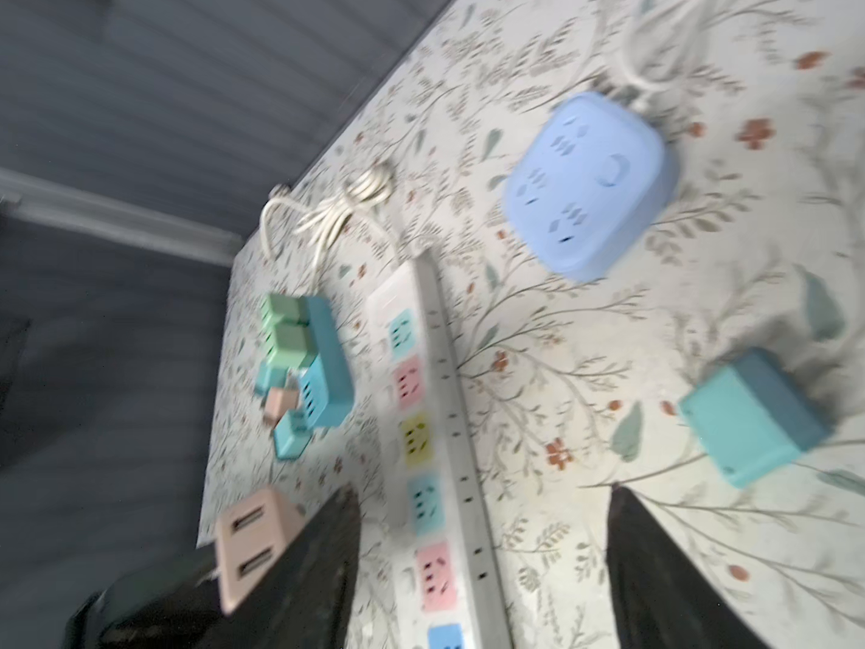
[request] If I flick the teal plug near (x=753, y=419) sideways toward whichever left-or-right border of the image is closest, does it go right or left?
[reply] right
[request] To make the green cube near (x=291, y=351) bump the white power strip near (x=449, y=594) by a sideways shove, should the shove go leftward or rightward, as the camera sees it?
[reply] rightward
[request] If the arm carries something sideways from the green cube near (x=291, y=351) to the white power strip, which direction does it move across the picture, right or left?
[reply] right
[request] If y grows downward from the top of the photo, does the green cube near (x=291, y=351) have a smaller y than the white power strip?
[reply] yes
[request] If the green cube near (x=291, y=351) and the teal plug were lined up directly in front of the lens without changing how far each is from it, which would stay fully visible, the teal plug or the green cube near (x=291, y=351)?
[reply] the teal plug
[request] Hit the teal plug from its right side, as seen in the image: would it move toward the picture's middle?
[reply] yes
